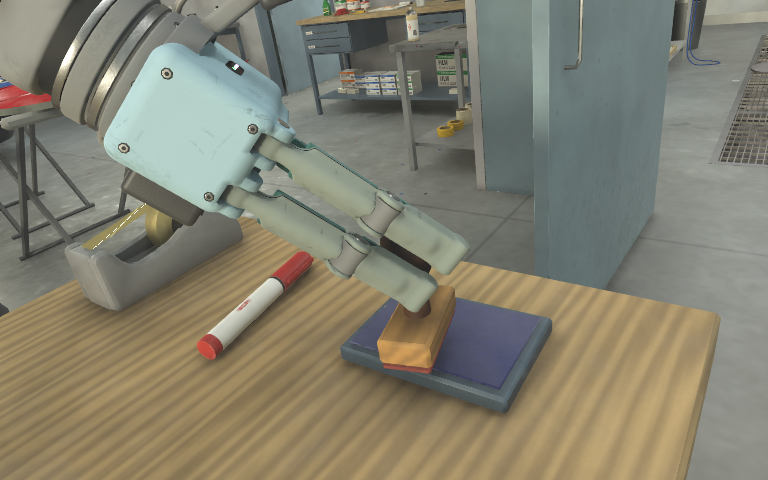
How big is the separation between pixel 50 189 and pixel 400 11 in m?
3.206

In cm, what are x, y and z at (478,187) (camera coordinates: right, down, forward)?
(54.8, -30.4, 305.3)

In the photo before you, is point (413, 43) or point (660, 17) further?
point (413, 43)

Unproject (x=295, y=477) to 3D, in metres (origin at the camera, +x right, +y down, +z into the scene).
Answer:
(-0.047, 0.127, 0.282)

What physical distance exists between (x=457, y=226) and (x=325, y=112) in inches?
124.45

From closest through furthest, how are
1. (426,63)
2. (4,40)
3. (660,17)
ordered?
1. (4,40)
2. (660,17)
3. (426,63)

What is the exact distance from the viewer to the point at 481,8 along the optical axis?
2581 mm

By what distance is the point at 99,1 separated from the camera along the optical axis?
20.2 centimetres

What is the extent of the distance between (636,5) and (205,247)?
1689mm

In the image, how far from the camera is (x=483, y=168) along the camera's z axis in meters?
2.977

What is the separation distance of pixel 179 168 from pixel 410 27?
313.5 centimetres

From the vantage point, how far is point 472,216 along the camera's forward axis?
9.026 ft

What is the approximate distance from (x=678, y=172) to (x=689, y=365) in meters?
2.970

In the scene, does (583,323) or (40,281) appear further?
(40,281)

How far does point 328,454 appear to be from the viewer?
293 millimetres

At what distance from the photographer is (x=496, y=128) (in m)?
2.822

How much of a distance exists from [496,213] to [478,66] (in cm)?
76.6

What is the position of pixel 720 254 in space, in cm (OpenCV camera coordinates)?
(135.5, 5.8, 212.0)

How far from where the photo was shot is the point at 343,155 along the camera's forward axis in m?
4.013

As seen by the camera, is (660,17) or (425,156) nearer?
(660,17)

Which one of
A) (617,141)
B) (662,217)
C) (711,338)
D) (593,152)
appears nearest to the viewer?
(711,338)

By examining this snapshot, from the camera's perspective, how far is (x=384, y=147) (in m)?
4.048

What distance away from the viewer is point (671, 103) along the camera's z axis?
13.191ft
